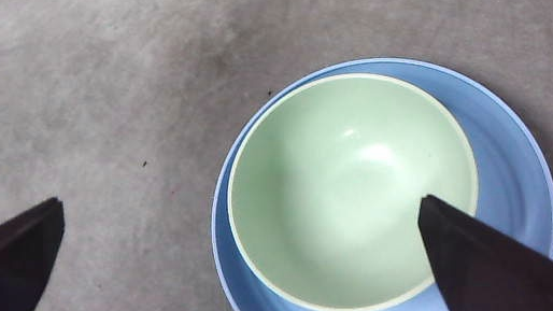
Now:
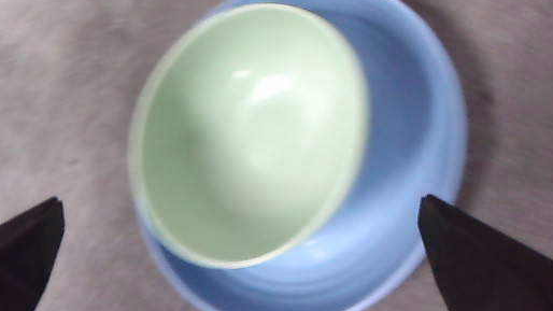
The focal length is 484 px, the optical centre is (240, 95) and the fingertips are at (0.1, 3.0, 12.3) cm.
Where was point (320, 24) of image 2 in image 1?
[442, 110]
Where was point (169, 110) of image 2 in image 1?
[265, 145]
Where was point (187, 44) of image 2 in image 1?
[300, 91]
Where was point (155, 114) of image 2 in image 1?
[251, 146]
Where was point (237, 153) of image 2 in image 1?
[318, 203]
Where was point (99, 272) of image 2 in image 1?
[146, 275]
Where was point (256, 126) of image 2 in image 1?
[344, 184]
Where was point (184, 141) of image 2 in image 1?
[273, 177]
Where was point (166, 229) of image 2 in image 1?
[243, 254]
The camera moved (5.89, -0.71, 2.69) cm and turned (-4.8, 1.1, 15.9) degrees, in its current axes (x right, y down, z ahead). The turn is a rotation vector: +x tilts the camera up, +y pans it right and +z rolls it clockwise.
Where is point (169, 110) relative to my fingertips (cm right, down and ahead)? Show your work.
In image 1: (265, 145)
Lens distortion: small
With the camera's turn undone = (265, 145) rotated by (4.8, -1.1, -15.9) degrees = (263, 97)
Shift in x = 263 − 169 = 94 px
Pixels from centre = 263 − 240 = 23 px
Depth = (focal length × move right − pixels from centre × move ahead) / shift = (484 × 5.89 − 23 × 2.69) / 94 = (2850.76 − 61.87) / 94 = 2788.89 / 94 = 29.7 cm
Right of the camera = (x − centre x) × depth / focal length = (169 − 240) × 29.7 / 484 = -4.4 cm
Down from the camera = (y − centre y) × depth / focal length = (110 − 95) × 29.7 / 484 = 0.9 cm
From the fingertips = (right, down, depth) − fingertips = (-4.4, 0.9, 29.7) − (0.1, 3.0, 12.3) = (-4.5, -2.1, 17.4) cm
Is that point where the fingertips would close? no
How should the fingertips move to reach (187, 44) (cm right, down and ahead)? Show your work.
In image 1: (300, 91)
Lens distortion: small
With the camera's turn undone = (300, 91) rotated by (4.8, -1.1, -15.9) degrees = (282, 36)
Shift in x = 282 − 187 = 95 px
Pixels from centre = 282 − 240 = 42 px
Depth = (focal length × move right − pixels from centre × move ahead) / shift = (484 × 5.89 − 42 × 2.69) / 95 = (2850.76 − 112.98) / 95 = 2737.78 / 95 = 28.8 cm
Right of the camera = (x − centre x) × depth / focal length = (187 − 240) × 28.8 / 484 = -3.2 cm
Down from the camera = (y − centre y) × depth / focal length = (44 − 95) × 28.8 / 484 = -3.0 cm
From the fingertips = (right, down, depth) − fingertips = (-3.2, -3.0, 28.8) − (0.1, 3.0, 12.3) = (-3.3, -6.0, 16.5) cm
Is that point where the fingertips would close? no
